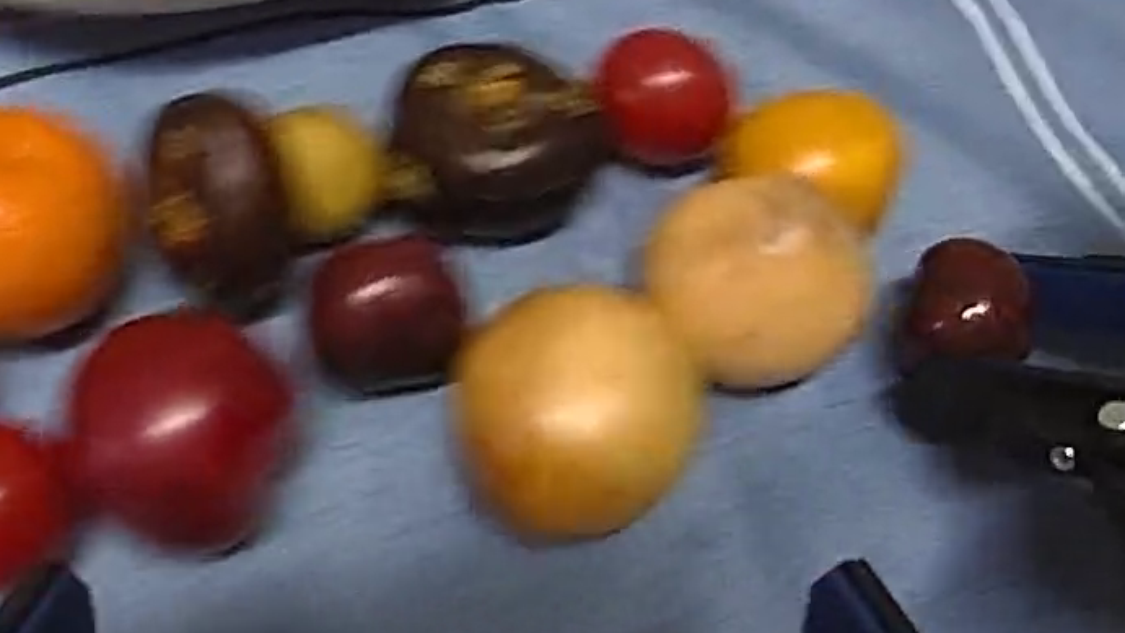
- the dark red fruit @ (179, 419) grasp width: 3.7 cm
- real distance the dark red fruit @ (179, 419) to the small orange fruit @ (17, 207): 5.2 cm
